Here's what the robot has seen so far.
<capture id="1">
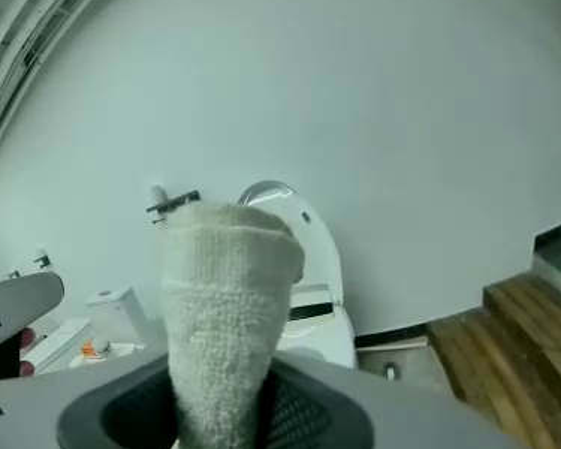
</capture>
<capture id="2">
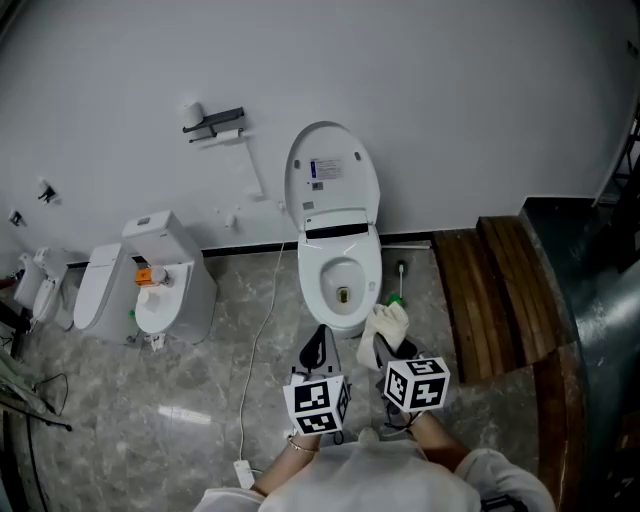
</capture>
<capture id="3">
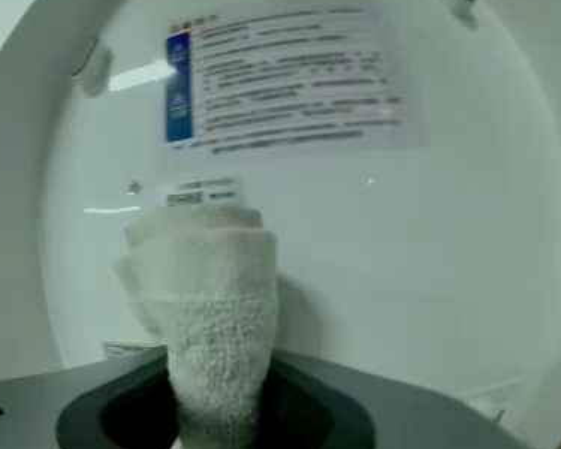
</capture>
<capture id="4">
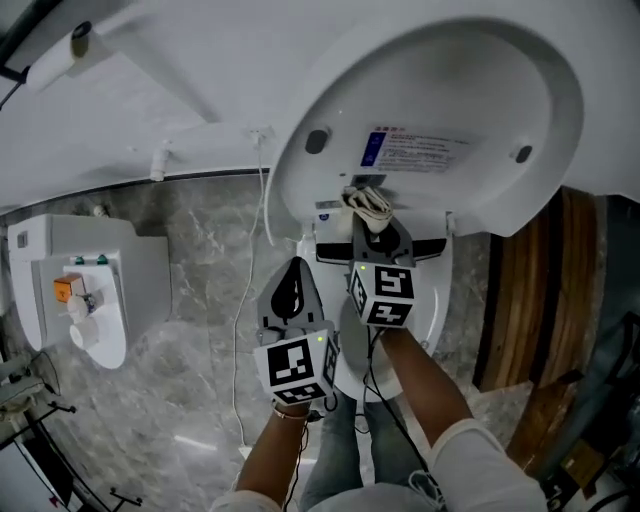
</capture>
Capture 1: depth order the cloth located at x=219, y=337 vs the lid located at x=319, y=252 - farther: the lid
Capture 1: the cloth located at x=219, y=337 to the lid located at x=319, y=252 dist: 0.85 m
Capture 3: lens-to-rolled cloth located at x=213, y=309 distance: 0.06 m
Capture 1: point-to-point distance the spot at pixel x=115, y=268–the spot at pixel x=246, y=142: 1.23 m
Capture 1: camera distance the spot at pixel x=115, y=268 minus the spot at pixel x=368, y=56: 0.41 m
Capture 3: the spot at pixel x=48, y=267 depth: 0.11 m
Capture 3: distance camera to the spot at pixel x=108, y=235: 0.11 m
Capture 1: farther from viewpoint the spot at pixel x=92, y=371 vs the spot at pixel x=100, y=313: the spot at pixel x=100, y=313
